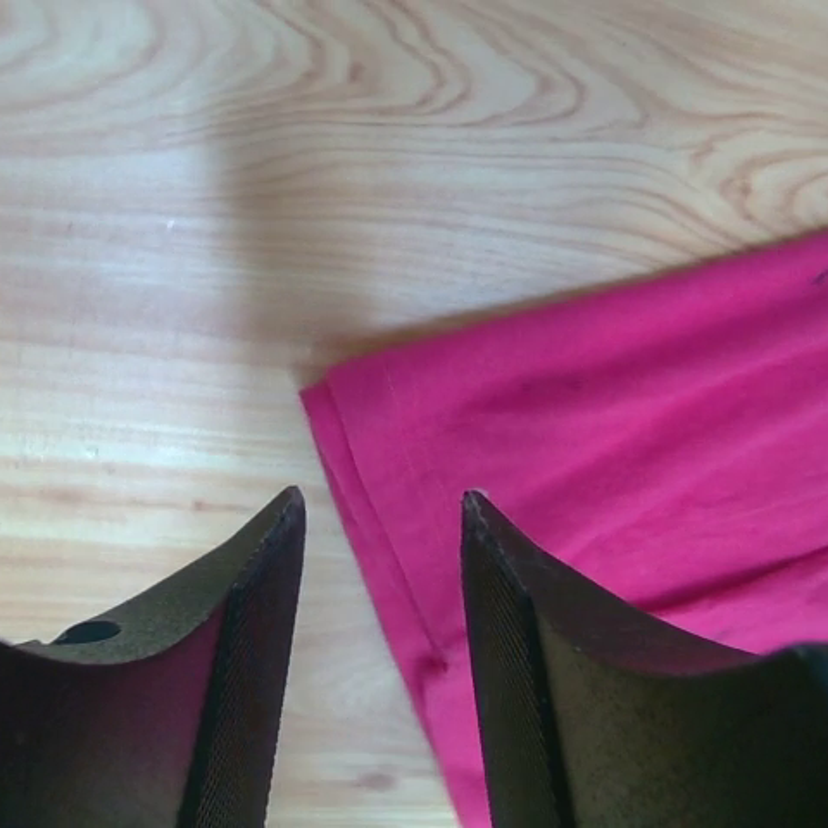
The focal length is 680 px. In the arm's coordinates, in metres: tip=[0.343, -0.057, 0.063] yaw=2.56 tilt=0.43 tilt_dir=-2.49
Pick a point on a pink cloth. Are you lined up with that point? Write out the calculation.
Pink cloth: pixel (702, 435)
Where the gripper would land: (356, 413)
Gap right in the image ≈ 0.112 m
Gap up in the image ≈ -0.015 m
Image right, in the arm's axes = (cos(yaw), sin(yaw)) = (cos(2.56), sin(2.56)) = (-0.836, 0.549)
Image up, in the arm's axes = (-sin(yaw), cos(yaw)) = (-0.549, -0.836)
Move = gap right × image right + gap up × image up = 0.112 × (-0.836, 0.549) + (-0.015) × (-0.549, -0.836) = (-0.085, 0.074) m
New position = tip + move = (0.343, -0.057) + (-0.085, 0.074) = (0.258, 0.017) m
Distance to move = √((-0.085)² + 0.074²) = 0.113 m
Lined up (within 0.02 m)? 0.113 ≥ 0.02, so no
